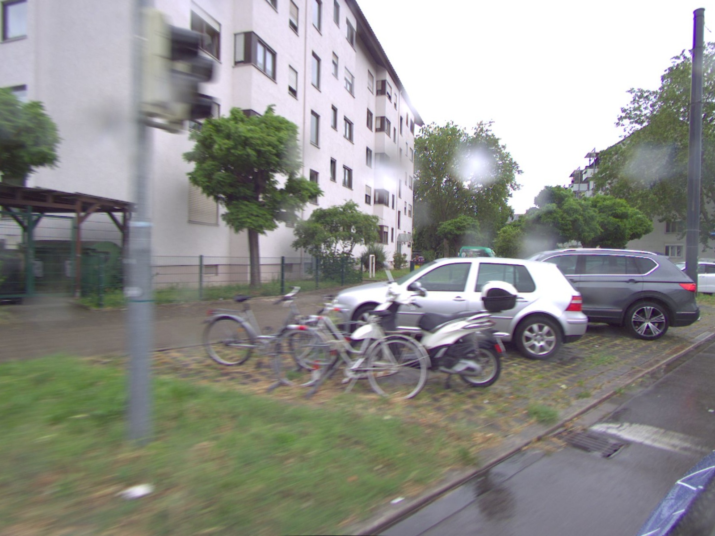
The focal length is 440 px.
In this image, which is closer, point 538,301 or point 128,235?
point 538,301

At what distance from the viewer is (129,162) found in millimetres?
12703

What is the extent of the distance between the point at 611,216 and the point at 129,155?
24.8m

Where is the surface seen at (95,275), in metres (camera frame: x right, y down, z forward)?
(-6.69, 0.19, 11.00)

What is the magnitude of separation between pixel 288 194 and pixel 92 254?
504cm

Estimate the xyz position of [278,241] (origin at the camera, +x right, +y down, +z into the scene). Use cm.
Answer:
(-329, -107, 1825)

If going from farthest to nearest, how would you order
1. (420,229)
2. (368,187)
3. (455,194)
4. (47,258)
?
(420,229)
(455,194)
(368,187)
(47,258)

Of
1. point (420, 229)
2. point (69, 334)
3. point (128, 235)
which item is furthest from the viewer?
point (420, 229)

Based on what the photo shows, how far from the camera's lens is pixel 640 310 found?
341 inches

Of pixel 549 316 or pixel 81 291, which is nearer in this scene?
pixel 549 316

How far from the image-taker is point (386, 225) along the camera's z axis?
35.8 metres

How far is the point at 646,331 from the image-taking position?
8731 mm

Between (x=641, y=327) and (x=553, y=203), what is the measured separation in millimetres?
15883

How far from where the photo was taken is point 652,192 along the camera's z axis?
4230cm

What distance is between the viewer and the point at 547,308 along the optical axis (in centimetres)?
661

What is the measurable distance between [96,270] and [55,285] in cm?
164

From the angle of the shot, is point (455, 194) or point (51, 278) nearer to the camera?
point (51, 278)

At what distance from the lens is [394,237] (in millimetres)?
38325

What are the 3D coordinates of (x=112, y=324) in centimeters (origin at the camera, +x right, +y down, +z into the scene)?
(-420, 94, 739)

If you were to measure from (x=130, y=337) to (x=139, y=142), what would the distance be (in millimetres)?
4343

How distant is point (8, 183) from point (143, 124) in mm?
15444

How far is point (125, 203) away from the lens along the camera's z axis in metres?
11.7

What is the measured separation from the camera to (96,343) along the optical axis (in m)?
6.01
